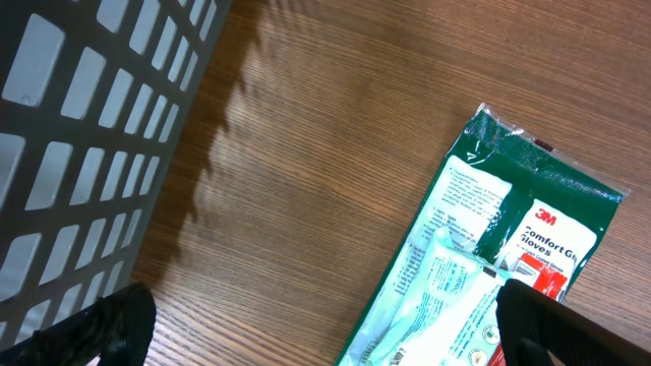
Could you check which is nearer to the camera, the surface at x=289, y=202 or the surface at x=33, y=132?
Answer: The surface at x=33, y=132 is closer to the camera.
Which one is farther, camera-wise: the surface at x=495, y=44 or the surface at x=100, y=51?
Answer: The surface at x=495, y=44 is further.
Tell me the distance from the viewpoint to the surface at x=162, y=143.
Answer: I'd say 8.6 inches.
Quick one: depth of the surface at x=163, y=145?
Answer: It's 8.7 inches away.
how far apart the surface at x=289, y=202 and the surface at x=495, y=44
Answer: About 8.5 inches apart.
How far does the camera sit from the surface at x=136, y=300?
Answer: Close to 3.3 inches.
Any idea how far the surface at x=100, y=51 is from the surface at x=162, y=143?
Answer: About 3.9 inches, straight-line.
